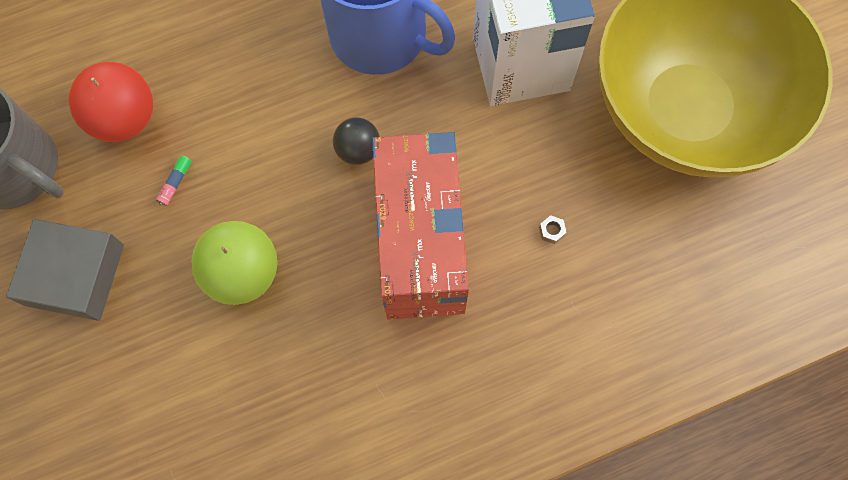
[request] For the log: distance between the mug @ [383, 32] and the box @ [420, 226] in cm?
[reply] 17.3 cm
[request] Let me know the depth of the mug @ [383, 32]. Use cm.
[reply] 68.4 cm
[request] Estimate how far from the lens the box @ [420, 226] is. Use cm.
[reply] 62.1 cm
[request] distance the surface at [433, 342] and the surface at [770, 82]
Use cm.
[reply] 36.2 cm
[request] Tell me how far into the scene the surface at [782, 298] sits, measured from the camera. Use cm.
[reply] 68.6 cm
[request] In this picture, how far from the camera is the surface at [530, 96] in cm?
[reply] 73.6 cm
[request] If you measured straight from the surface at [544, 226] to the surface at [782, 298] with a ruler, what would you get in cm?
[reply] 20.0 cm
